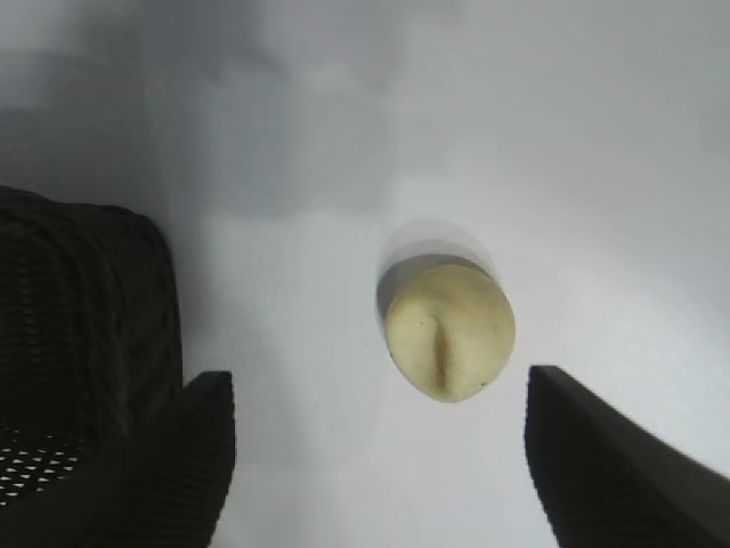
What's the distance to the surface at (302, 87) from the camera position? Roughly 27.8 centimetres.
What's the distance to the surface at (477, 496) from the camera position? Roughly 29.7 centimetres.
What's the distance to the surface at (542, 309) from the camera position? Roughly 27.7 centimetres.
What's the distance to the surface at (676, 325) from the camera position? Roughly 26.8 centimetres.
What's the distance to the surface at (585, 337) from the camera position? Roughly 27.6 centimetres.
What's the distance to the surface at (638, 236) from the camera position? Roughly 26.5 centimetres.
